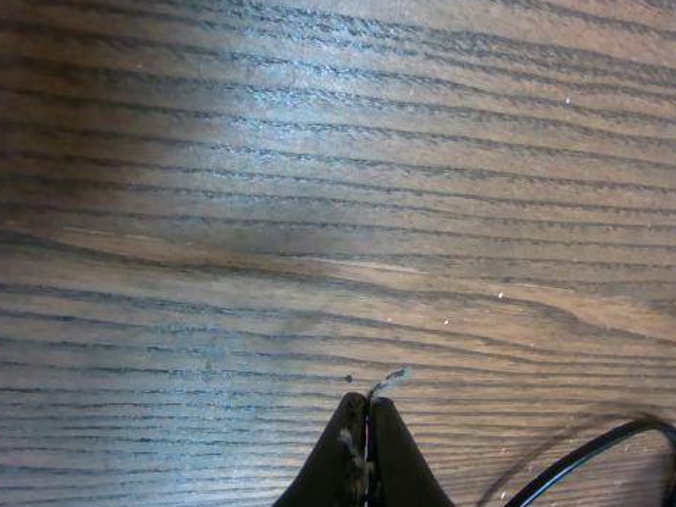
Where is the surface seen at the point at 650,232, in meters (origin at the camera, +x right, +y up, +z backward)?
(0.107, 0.007, -0.152)

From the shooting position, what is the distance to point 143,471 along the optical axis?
121mm

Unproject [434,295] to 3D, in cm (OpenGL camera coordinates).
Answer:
(2.8, -1.2, -13.1)

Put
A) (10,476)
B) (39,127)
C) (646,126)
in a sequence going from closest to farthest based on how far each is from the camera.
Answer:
(39,127) → (10,476) → (646,126)

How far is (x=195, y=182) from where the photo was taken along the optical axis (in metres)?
0.102

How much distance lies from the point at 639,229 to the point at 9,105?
0.567 feet

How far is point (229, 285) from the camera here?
0.112 m

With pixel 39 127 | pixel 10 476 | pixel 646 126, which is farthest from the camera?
pixel 646 126

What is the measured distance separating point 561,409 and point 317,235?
0.395 feet

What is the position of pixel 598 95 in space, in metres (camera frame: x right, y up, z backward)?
(0.074, 0.045, -0.127)

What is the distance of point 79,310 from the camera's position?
103 mm

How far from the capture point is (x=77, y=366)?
0.107 meters

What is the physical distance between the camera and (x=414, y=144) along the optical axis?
0.114 meters

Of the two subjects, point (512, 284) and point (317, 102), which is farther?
point (512, 284)

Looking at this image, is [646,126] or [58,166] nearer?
[58,166]

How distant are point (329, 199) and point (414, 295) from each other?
38 mm

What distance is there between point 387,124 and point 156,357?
0.252ft

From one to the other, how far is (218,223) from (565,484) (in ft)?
0.578

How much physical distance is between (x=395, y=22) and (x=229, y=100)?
0.133 feet

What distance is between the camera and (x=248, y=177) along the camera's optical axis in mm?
105

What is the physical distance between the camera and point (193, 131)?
0.098 metres

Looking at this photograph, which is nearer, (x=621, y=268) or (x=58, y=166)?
(x=58, y=166)

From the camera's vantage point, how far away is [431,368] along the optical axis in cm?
14.0
